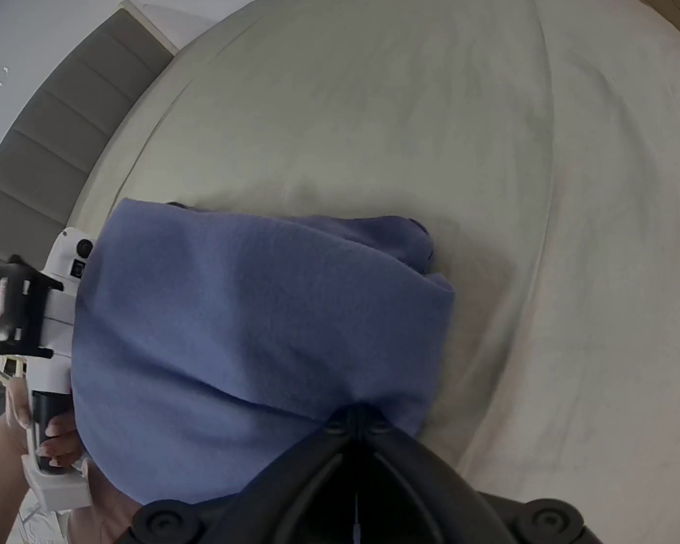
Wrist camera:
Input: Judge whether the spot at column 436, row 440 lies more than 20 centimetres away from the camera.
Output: no
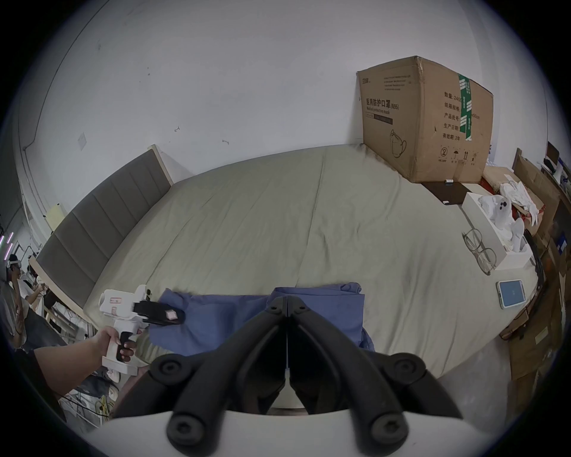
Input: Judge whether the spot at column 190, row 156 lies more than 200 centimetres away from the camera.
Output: no
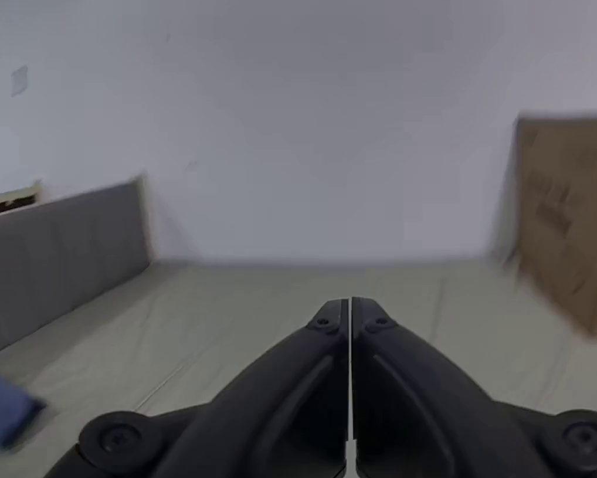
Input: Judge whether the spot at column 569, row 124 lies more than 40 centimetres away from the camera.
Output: yes
